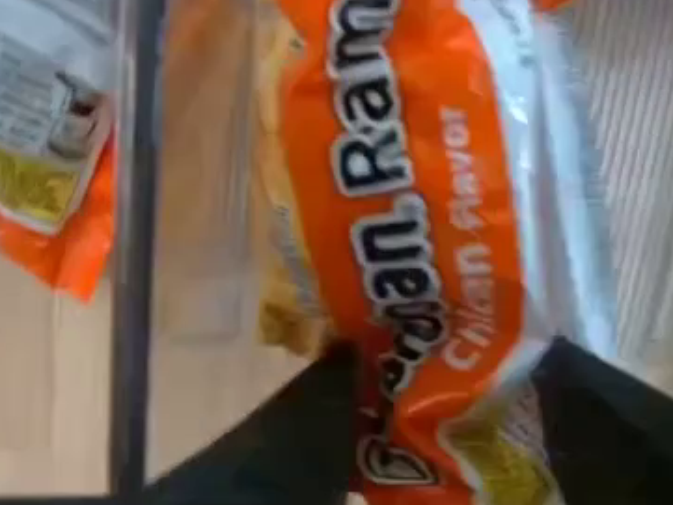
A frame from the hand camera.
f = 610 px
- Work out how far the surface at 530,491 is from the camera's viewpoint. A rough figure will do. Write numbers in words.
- Nine centimetres.
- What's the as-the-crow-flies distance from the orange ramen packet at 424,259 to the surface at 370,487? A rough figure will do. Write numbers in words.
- Four centimetres.
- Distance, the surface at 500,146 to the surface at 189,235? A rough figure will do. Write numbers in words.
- Ten centimetres.
